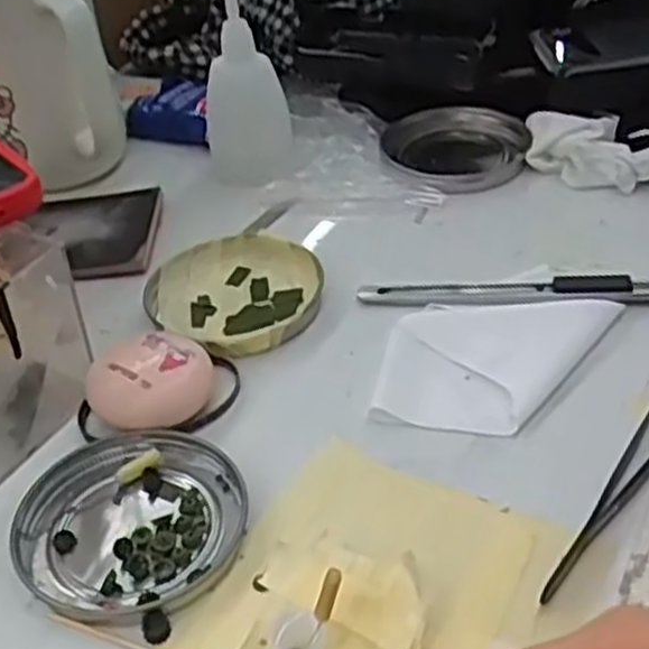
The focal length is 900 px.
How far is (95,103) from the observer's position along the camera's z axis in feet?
1.502

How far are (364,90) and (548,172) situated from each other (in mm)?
116

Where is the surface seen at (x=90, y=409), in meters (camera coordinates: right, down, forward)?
(-0.091, 0.033, 0.346)

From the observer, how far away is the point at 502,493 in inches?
12.22

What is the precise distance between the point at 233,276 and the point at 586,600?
22.2cm

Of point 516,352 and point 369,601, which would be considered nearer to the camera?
point 369,601

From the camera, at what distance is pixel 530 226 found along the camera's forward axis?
0.440 meters

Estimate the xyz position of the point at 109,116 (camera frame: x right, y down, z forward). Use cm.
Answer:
(-11.1, -10.7, 47.0)

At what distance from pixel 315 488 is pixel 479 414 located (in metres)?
0.070

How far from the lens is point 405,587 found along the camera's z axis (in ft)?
0.799

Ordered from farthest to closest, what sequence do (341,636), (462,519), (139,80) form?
(139,80), (462,519), (341,636)

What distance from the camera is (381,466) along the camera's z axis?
0.324 m

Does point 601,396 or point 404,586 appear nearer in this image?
point 404,586

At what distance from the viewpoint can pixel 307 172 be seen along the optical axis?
0.488 m

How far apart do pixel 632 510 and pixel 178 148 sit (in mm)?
333

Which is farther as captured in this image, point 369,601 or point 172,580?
point 172,580

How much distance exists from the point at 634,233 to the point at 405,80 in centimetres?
16.5

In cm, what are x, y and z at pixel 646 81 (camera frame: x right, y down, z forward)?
(16.2, -12.2, 46.9)

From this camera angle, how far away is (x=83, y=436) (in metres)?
0.342

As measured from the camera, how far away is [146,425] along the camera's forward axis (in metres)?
0.336

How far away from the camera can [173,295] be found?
0.414 m

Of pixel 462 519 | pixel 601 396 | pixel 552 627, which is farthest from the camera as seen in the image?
pixel 601 396

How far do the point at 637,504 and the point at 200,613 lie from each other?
5.87 inches
